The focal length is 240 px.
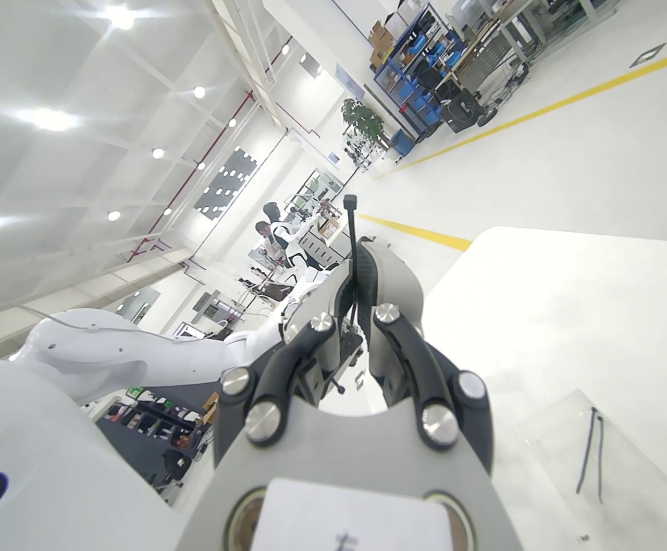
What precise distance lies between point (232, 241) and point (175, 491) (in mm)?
5032

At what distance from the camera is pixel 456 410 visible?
0.07 meters

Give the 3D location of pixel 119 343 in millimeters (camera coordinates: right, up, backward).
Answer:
(-375, -137, -372)

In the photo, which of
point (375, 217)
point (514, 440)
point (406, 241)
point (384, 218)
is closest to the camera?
point (514, 440)

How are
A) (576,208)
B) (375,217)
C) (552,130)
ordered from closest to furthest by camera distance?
(576,208)
(552,130)
(375,217)

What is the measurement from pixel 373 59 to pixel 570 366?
17.930ft

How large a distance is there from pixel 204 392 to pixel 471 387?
17.050ft

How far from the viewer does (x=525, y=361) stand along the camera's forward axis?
0.39 m

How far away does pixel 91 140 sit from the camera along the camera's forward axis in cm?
375.8

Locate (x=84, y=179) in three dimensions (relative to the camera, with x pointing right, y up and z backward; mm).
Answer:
(-4614, 1336, -3979)

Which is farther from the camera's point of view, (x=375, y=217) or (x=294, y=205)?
(x=294, y=205)

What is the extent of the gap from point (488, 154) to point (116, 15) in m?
5.21

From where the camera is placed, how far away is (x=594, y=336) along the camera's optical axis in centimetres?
34.3

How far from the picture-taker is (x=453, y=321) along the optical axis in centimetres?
56.2

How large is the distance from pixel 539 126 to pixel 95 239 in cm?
750.3

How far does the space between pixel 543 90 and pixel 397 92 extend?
9.510 feet

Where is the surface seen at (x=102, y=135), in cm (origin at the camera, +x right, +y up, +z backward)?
(-417.2, 203.3, -386.0)

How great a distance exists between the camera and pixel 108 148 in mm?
4071

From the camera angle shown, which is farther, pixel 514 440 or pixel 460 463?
pixel 514 440

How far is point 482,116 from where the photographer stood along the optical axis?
3.11 m

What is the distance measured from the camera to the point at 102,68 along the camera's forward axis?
11.087 feet

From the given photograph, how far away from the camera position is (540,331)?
0.40 meters
